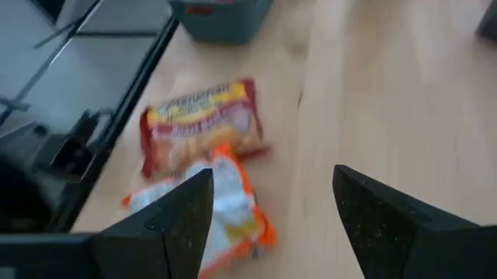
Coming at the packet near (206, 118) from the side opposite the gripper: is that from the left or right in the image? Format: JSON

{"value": "left"}

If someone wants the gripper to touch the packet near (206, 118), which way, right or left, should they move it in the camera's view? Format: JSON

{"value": "left"}

